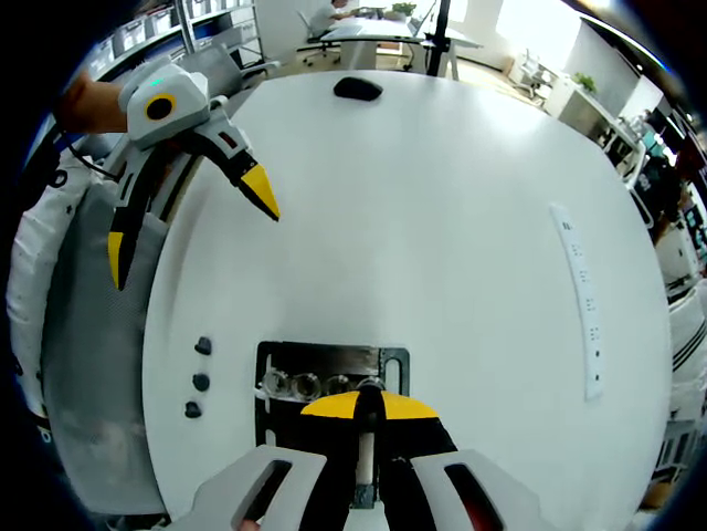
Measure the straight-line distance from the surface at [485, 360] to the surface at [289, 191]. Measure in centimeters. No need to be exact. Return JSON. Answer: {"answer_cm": 29}
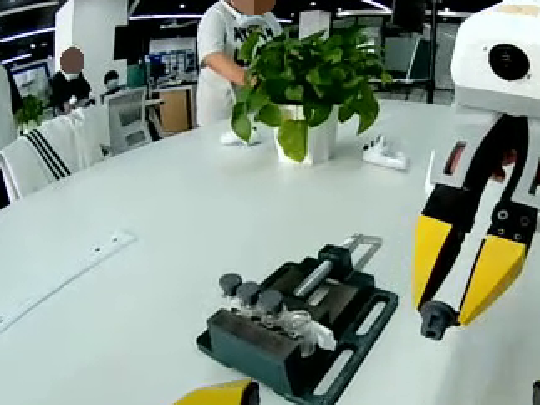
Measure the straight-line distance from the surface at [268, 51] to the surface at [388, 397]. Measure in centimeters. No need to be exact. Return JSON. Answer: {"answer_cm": 67}
